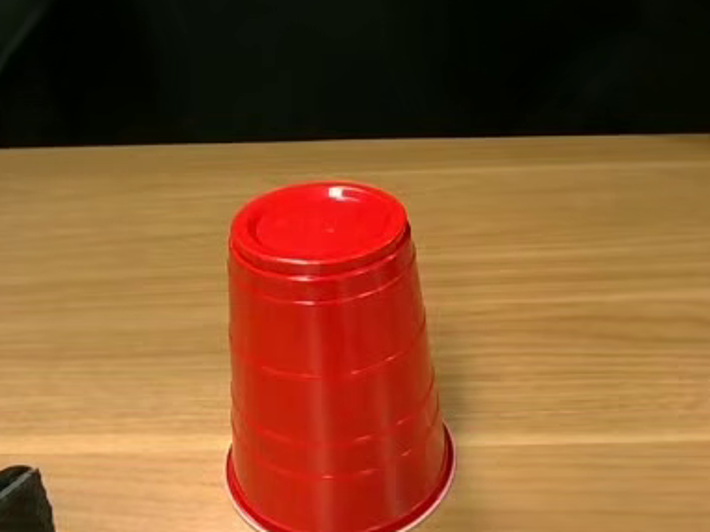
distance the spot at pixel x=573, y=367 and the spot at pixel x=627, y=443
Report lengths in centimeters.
5.3 cm
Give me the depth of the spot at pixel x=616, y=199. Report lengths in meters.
0.502 m
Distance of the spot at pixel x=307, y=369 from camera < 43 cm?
yep
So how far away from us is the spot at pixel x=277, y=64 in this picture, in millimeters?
642 mm
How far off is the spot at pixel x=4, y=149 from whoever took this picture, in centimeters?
63.2 cm
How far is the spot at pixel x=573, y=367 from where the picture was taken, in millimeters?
349 mm
